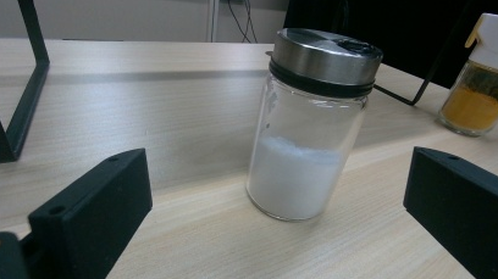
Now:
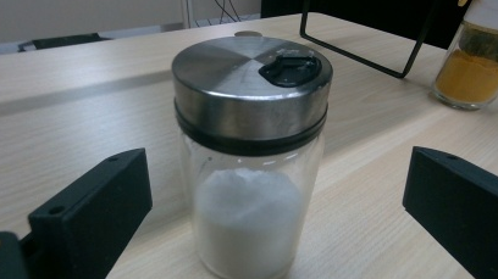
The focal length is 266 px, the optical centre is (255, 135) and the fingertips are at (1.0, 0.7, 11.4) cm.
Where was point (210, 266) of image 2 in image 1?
[260, 205]
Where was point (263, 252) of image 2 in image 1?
[308, 189]
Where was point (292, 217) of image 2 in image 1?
[334, 169]
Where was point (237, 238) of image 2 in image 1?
[293, 170]
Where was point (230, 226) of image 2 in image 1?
[291, 157]
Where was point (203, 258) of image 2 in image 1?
[253, 199]
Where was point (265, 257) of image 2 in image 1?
[308, 196]
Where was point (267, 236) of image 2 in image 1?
[314, 179]
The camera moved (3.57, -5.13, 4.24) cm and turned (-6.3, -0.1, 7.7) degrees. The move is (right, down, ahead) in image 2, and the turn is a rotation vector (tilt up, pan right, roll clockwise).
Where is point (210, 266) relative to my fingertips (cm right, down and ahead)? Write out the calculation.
In image 1: (260, 205)
Lens distortion: small
Without the rotation = (260, 205) rotated by (6.3, 0.1, -7.7) degrees = (268, 173)
Disparity in y = 173 - 266 = -93 px
Pixels from centre = 173 - 135 = 38 px
Depth = (focal length * move down - pixels from centre * move ahead) / disparity = (266 * (-5.13) - 38 * 4.24) / (-93) = (-1364.58 - 161.12) / (-93) = -1525.7 / (-93) = 16.4 cm
Right of the camera = (x - centre x) * depth / focal length = (210 - 255) * 16.4 / 266 = -2.8 cm
Down from the camera = (y - centre y) * depth / focal length = (266 - 135) * 16.4 / 266 = 8.1 cm
From the fingertips = (right, down, depth) - fingertips = (-2.8, 8.1, 16.4) - (1.0, 0.7, 11.4) = (-3.8, 7.4, 5.0) cm
Between the fingers? no
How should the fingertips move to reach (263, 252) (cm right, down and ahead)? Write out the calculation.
In image 1: (308, 189)
Lens distortion: small
Without the rotation = (308, 189) rotated by (6.3, 0.1, -7.7) degrees = (312, 152)
Disparity in y = 152 - 252 = -100 px
Pixels from centre = 152 - 135 = 17 px
Depth = (focal length * move down - pixels from centre * move ahead) / disparity = (266 * (-5.13) - 17 * 4.24) / (-100) = (-1364.58 - 72.08) / (-100) = -1436.66 / (-100) = 14.4 cm
Right of the camera = (x - centre x) * depth / focal length = (263 - 255) * 14.4 / 266 = 0.4 cm
Down from the camera = (y - centre y) * depth / focal length = (252 - 135) * 14.4 / 266 = 6.3 cm
From the fingertips = (right, down, depth) - fingertips = (0.4, 6.3, 14.4) - (1.0, 0.7, 11.4) = (-0.6, 5.6, 3.0) cm
Between the fingers? no
